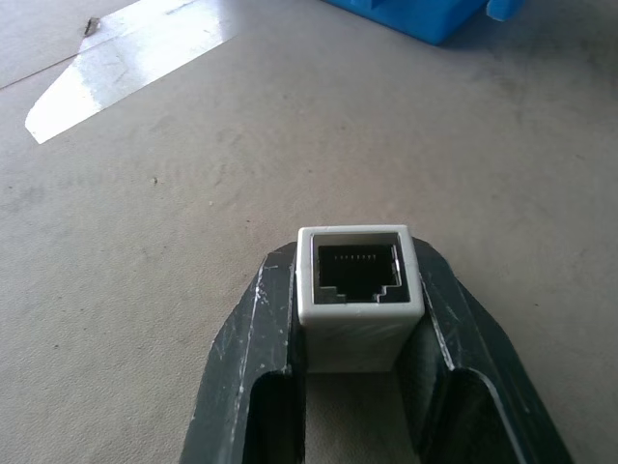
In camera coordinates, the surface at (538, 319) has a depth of nine centimetres.
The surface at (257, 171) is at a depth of twelve centimetres.
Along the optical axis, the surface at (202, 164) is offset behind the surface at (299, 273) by five centimetres.
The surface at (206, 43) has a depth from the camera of sixteen centimetres.
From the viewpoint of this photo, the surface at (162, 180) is twelve centimetres away.
